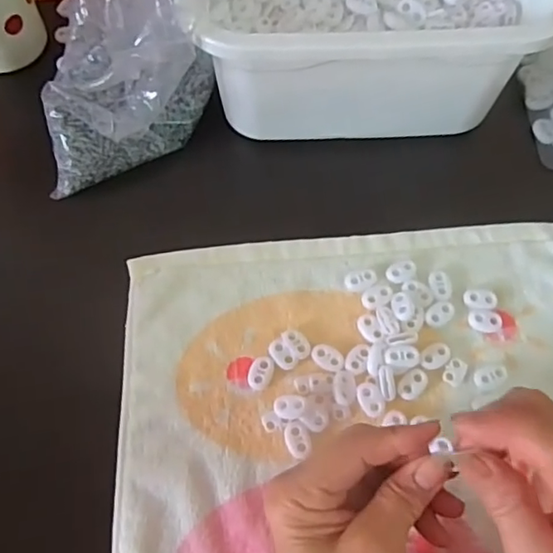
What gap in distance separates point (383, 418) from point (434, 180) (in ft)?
0.763

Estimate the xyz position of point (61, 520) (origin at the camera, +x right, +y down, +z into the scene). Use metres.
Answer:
(-0.193, 0.220, 0.511)

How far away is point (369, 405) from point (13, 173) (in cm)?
38.6

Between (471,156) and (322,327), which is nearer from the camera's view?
(322,327)

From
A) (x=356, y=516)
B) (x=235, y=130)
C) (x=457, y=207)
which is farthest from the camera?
(x=457, y=207)

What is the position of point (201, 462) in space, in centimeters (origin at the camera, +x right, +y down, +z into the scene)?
(-4.6, 11.5, 35.1)

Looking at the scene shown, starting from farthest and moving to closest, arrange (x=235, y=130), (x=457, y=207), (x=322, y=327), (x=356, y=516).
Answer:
(x=457, y=207), (x=235, y=130), (x=322, y=327), (x=356, y=516)

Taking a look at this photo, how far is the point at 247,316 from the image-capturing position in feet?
1.284

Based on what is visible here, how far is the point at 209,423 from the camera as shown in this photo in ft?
1.183

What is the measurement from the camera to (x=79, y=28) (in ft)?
1.322

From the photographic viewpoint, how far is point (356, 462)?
0.268 meters

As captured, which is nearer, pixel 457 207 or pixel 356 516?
pixel 356 516

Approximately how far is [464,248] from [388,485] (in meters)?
0.202

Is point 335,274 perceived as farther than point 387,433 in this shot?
Yes

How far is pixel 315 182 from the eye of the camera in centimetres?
50.0

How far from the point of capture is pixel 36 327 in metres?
0.527

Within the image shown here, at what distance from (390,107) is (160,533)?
0.317m

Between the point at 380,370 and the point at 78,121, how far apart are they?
280 millimetres

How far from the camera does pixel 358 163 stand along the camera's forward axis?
49.6cm

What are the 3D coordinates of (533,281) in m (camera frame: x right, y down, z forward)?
(0.181, 0.004, 0.398)

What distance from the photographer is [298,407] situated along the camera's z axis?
0.355 metres

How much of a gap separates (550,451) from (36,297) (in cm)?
45.3

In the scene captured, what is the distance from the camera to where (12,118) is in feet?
1.696
